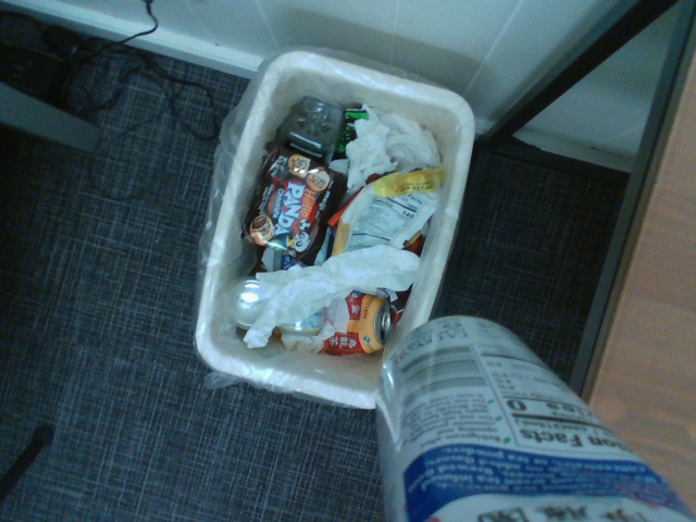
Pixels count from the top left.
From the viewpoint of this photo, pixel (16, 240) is 0.980 m away.
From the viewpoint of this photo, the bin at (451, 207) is 0.630 m away.
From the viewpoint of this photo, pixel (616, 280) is 0.359 m away.
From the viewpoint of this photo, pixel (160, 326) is 0.980 m away.
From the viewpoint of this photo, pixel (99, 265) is 0.979 m away.
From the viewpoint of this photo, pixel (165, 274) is 0.977 m away.
